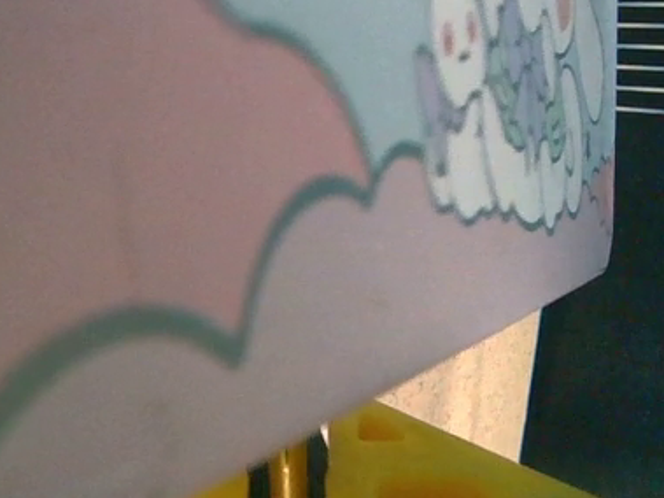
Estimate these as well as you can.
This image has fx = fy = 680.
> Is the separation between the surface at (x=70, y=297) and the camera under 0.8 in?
no
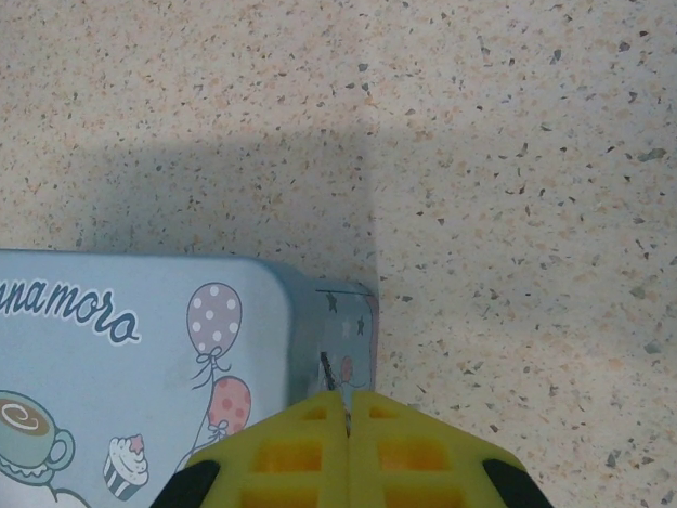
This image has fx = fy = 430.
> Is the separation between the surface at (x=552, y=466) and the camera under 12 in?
yes
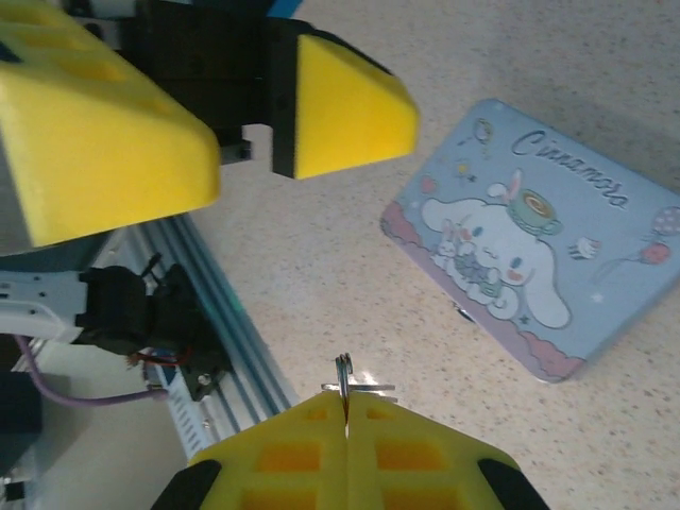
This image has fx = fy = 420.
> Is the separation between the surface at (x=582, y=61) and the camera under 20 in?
yes
